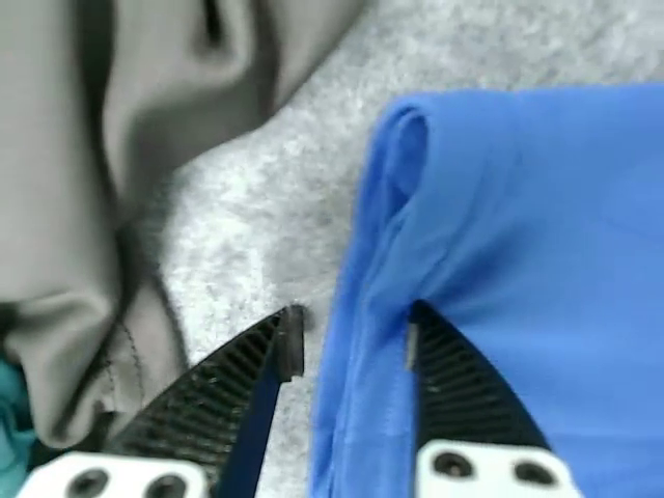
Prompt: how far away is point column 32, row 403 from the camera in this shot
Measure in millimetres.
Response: 111

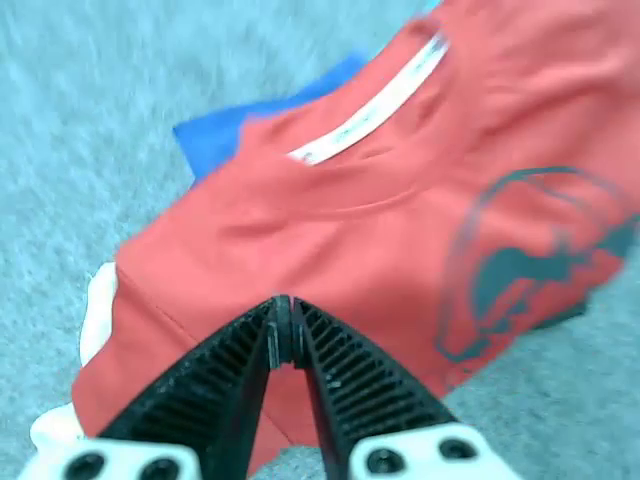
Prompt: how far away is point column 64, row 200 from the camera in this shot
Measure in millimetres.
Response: 270

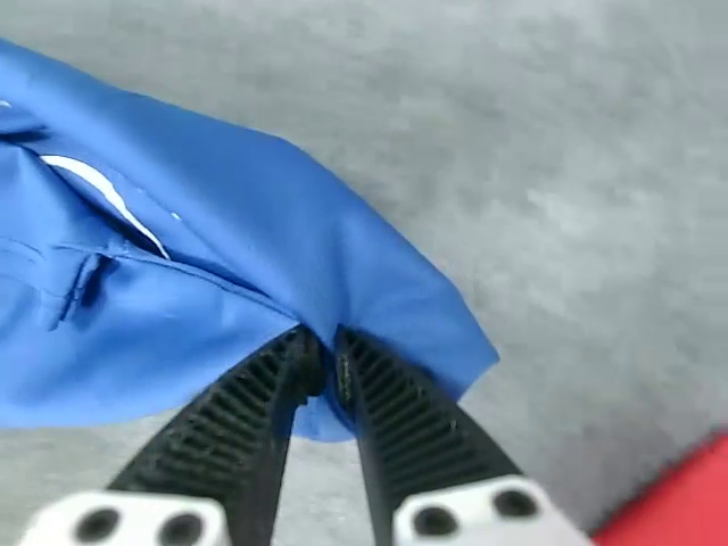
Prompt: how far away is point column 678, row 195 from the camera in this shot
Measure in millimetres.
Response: 211

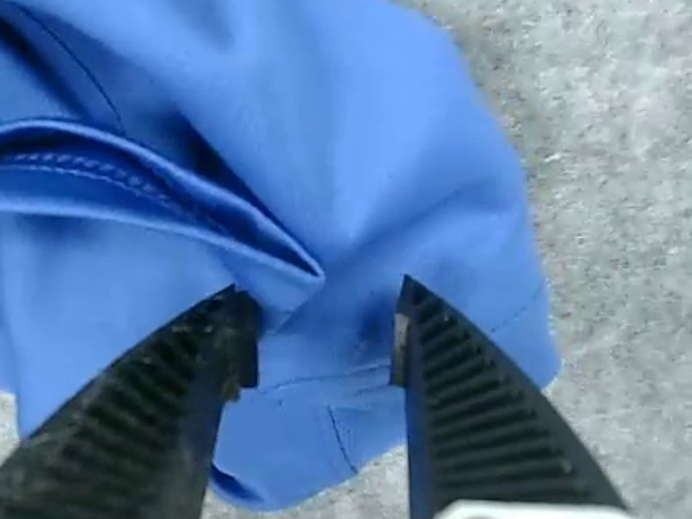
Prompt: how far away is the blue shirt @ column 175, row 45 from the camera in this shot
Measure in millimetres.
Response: 109

